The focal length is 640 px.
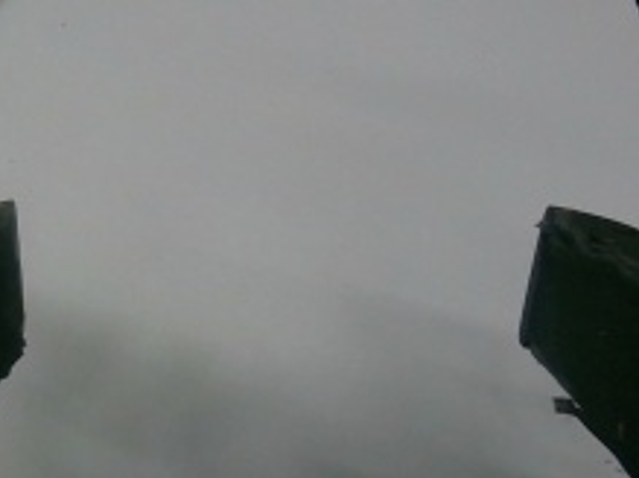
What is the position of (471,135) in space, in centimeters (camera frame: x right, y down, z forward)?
(4.7, -3.3, 21.2)

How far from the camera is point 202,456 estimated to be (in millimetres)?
126

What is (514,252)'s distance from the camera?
0.180 m

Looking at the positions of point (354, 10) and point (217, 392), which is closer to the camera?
point (217, 392)

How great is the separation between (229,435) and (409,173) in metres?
0.098

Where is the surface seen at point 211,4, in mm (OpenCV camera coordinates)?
(-42, -92, 241)

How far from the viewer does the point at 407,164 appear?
0.646ft

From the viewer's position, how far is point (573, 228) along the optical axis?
94 millimetres

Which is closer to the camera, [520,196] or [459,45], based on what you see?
[520,196]

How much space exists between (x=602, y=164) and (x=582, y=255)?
0.448 ft

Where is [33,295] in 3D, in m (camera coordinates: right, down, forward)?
(-0.067, 0.014, 0.141)

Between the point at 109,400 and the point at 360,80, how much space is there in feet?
0.464

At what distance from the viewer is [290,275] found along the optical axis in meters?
0.161

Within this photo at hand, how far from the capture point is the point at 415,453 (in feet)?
0.448

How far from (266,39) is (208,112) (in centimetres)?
5.0

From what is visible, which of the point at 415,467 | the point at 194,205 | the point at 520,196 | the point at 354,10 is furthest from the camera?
the point at 354,10

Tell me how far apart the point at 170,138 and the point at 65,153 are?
31 millimetres

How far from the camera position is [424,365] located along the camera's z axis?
0.151 m

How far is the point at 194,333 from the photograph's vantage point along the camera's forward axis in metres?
0.144

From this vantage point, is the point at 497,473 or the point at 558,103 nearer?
the point at 497,473

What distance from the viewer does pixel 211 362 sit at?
14.0 cm

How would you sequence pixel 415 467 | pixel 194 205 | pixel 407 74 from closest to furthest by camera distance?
pixel 415 467 → pixel 194 205 → pixel 407 74
